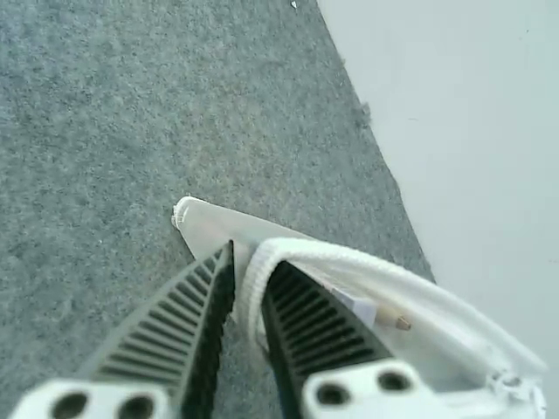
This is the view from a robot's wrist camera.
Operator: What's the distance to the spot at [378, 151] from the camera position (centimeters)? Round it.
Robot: 49 cm or so.
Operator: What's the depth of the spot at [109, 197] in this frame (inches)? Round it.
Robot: Roughly 10 in.
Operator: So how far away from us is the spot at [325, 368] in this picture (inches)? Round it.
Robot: Around 3 in.
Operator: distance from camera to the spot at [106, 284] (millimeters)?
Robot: 240 mm or so.
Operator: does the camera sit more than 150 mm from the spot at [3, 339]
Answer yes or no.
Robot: Yes.
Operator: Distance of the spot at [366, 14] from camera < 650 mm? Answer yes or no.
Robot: Yes.
